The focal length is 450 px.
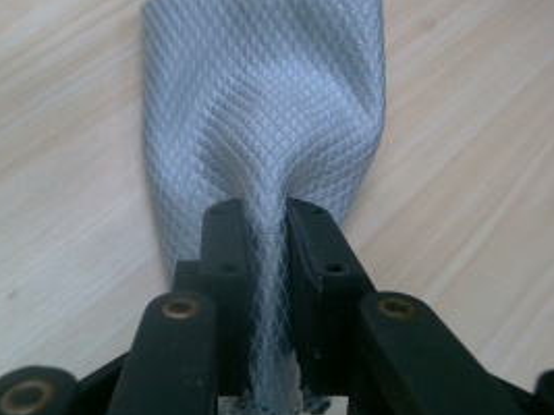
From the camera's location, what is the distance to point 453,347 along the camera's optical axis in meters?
0.064

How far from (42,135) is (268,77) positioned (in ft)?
0.234

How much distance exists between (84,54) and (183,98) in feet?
0.174

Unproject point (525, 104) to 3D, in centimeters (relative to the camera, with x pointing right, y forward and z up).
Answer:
(9.5, 18.6, 4.0)

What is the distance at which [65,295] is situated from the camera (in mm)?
117

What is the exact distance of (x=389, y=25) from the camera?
0.182 metres

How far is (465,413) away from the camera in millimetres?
53

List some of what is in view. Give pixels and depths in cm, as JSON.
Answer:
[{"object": "cloth", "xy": [268, 117], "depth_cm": 10.9}]

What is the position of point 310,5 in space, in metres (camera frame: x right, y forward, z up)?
(0.009, 0.124, 0.055)

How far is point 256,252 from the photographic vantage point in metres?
0.096

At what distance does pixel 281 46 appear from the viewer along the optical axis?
0.405 feet

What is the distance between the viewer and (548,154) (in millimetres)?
180

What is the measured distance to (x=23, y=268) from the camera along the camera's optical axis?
11.6cm

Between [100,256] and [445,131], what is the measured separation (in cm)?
12.7

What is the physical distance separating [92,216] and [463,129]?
13.4 centimetres

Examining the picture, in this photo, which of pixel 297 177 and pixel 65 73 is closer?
pixel 297 177

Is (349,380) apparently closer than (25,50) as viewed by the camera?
Yes

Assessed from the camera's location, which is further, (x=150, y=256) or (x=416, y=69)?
(x=416, y=69)
